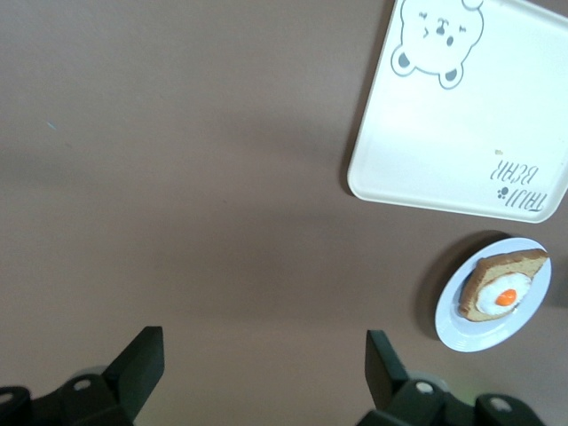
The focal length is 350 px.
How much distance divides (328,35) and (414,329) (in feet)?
1.560

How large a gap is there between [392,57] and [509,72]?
0.173 m

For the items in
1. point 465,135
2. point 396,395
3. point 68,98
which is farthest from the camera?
point 465,135

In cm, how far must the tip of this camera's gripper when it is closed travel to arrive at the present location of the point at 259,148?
27.3

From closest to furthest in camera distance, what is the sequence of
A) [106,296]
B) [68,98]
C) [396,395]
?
[396,395] → [68,98] → [106,296]

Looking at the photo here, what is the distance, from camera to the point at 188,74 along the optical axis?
34.9cm

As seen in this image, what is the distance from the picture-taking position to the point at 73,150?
13.66 inches

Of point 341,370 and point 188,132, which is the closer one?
point 188,132

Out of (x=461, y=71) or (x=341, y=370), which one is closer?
(x=461, y=71)

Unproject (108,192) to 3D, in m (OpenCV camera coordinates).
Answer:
(-0.193, -0.027, 0.371)

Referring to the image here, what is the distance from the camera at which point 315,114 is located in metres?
0.399

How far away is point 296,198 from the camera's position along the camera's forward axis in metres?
0.433

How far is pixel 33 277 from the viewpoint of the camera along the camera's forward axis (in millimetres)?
384

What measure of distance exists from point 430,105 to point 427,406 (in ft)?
1.349

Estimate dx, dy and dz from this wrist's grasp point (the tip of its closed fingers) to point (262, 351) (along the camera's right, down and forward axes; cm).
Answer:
(-2.6, 13.7, 34.6)

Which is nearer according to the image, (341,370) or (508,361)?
(341,370)

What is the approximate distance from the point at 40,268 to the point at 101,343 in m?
0.124

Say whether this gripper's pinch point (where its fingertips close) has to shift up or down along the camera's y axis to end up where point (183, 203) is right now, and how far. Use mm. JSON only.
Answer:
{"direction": "up", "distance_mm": 78}

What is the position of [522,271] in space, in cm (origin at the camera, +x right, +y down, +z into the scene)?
(36.5, 8.4, 52.8)

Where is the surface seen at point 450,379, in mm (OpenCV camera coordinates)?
(319, 316, 664)

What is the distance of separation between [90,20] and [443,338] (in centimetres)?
63.1

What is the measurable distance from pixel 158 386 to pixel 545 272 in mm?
632

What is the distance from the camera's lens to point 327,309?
0.514 metres

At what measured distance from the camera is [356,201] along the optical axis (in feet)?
1.500

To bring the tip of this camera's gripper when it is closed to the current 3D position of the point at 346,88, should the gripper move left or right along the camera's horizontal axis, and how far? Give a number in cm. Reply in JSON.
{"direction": "right", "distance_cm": 8.0}

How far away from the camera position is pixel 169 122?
1.186 feet

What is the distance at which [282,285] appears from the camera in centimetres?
47.7
